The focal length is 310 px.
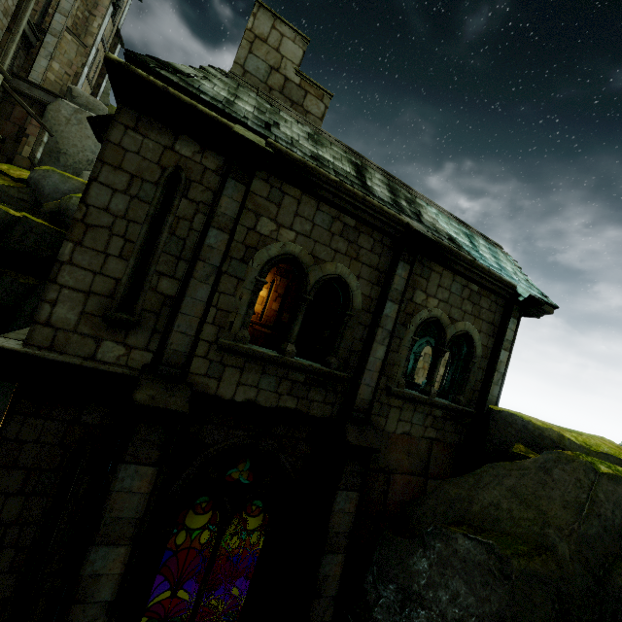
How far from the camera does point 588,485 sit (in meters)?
4.80

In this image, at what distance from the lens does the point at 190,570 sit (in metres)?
8.06

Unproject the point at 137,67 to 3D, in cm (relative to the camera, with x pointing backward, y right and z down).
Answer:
(-469, -262, -367)

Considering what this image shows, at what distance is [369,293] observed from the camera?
255 inches

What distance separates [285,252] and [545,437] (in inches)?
268

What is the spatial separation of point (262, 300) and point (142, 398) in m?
13.4

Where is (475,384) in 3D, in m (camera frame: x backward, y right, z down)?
(-7.98, 4.23, 1.88)

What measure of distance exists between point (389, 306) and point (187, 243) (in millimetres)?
4069

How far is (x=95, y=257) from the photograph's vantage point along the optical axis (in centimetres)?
461

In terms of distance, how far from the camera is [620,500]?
468cm

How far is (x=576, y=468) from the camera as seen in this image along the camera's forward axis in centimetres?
502

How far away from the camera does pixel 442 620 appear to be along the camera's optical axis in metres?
4.77

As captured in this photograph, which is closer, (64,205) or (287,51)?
(287,51)

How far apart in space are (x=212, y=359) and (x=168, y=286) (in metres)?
1.39

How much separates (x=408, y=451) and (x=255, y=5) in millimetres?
10373

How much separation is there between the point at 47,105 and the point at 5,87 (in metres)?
3.05

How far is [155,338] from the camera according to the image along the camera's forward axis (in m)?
5.00

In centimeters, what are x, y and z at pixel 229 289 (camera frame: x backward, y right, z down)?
(-530, -138, -37)

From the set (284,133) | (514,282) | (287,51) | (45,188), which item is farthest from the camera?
(45,188)

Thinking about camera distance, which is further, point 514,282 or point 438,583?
point 514,282

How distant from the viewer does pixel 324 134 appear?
7.21 meters

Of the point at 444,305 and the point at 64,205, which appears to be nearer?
the point at 444,305

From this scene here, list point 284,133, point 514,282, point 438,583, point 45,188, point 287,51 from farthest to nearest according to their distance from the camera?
point 45,188 > point 514,282 > point 287,51 > point 284,133 > point 438,583
